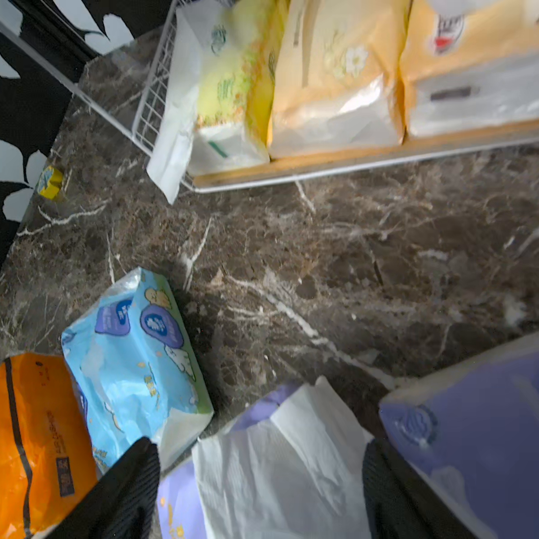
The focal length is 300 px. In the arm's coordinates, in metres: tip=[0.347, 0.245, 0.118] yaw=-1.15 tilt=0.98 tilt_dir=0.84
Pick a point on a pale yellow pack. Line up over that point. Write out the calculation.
Pale yellow pack: at (337, 103)
Where the gripper would land: (304, 441)
Error right in the picture ≈ 0.030 m
Error up in the picture ≈ 0.156 m
Picture right, in the arm's axes = (cos(yaw), sin(yaw)) = (cos(-1.15), sin(-1.15)) = (0.408, -0.913)
Picture up, in the arm's axes = (-sin(yaw), cos(yaw)) = (0.913, 0.408)
Move = error right · picture right + error up · picture up = 0.030 · (0.408, -0.913) + 0.156 · (0.913, 0.408) = (0.155, 0.036) m
Goal = tip + move = (0.347, 0.245) + (0.155, 0.036) = (0.502, 0.281) m
Distance to move = √(0.155² + 0.036²) = 0.159 m
Lined up before the move (within 0.02 m)? 0.159 ≥ 0.02, so no
